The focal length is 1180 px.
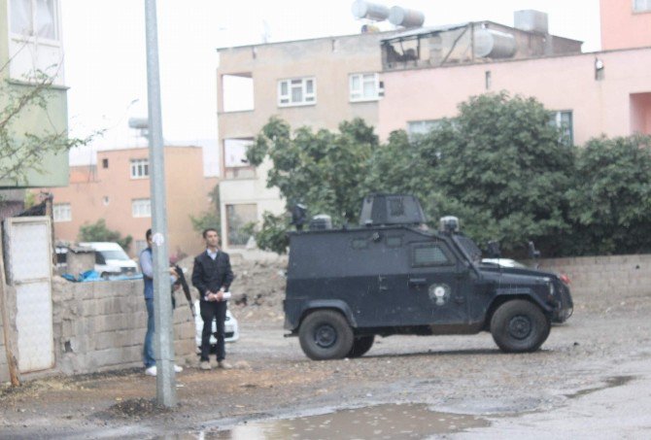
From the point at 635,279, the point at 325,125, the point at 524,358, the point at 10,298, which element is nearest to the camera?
the point at 10,298

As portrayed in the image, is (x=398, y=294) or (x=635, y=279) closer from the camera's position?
(x=398, y=294)

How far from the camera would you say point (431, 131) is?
111 ft

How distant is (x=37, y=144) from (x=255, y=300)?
2437 centimetres

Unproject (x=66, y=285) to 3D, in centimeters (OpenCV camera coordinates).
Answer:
(-331, 83, 1505)

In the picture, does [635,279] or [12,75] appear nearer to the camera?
[12,75]

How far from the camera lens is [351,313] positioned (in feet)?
60.3

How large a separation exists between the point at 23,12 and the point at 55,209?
64395 mm

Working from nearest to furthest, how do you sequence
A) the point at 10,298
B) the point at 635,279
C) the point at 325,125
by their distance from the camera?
1. the point at 10,298
2. the point at 635,279
3. the point at 325,125

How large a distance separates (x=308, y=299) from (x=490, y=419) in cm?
759

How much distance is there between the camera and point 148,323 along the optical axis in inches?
615

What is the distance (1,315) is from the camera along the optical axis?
13.7m

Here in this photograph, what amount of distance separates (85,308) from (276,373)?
2.74m

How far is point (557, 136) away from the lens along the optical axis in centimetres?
3325

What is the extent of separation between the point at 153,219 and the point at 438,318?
699cm

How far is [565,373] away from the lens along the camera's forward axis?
14.9 m

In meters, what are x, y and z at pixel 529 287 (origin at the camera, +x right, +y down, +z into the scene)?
(3.08, 1.03, 17.78)

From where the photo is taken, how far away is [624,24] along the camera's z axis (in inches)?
1508

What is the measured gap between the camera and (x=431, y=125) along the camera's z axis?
118 feet

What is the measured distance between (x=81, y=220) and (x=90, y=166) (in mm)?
3862

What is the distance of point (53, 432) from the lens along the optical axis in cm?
1113

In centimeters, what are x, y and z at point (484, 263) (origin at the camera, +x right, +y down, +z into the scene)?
(253, 70, 1875)
